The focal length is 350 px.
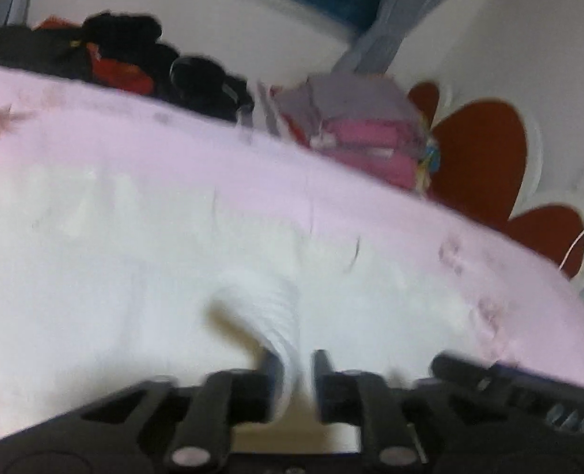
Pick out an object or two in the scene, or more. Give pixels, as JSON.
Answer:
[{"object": "ribbed sleeve cuff", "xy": [279, 312]}]

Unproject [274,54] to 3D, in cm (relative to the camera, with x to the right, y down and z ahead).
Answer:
(-9.1, -96.1, 165.8)

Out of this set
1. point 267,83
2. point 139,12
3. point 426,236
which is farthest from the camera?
point 267,83

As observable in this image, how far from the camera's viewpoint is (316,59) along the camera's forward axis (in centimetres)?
172.2

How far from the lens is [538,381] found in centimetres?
12.2

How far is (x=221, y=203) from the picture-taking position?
10.51 inches

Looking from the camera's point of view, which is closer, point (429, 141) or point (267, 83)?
point (429, 141)

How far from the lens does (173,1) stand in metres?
1.363

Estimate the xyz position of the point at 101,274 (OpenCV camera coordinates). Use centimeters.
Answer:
(-10.2, 1.8, 16.8)

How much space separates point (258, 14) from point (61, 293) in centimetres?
179.4

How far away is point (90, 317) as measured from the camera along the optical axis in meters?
0.147

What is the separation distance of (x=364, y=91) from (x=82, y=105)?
1403mm

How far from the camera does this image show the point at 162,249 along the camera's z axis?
0.665ft

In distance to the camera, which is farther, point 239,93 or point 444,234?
point 239,93

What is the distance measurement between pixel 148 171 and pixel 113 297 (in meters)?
0.126

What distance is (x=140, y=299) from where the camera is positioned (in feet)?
0.557

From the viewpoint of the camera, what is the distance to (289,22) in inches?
62.05

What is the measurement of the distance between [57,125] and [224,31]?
5.255ft
